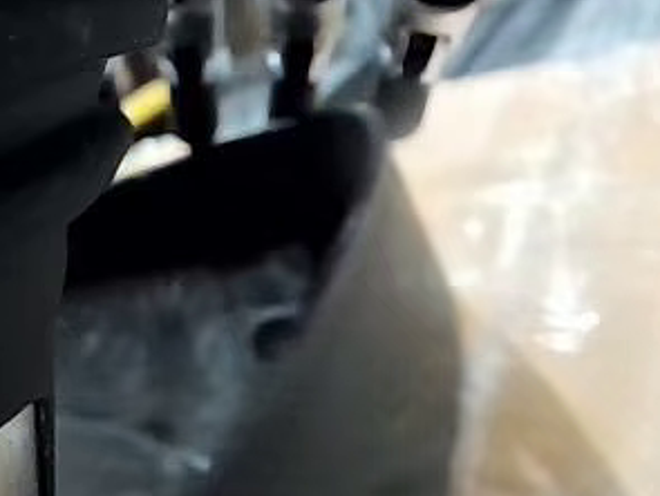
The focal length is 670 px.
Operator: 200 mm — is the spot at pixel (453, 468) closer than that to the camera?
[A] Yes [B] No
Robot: A
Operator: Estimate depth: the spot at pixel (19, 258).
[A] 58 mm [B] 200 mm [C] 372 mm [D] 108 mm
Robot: A
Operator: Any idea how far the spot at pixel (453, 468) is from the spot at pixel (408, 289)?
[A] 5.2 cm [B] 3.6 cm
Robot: B
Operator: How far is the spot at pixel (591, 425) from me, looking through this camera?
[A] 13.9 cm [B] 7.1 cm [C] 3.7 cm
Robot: A
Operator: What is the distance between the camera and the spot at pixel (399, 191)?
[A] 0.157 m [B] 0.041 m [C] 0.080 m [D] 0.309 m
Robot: A
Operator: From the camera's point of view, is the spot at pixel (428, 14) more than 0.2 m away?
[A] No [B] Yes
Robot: A
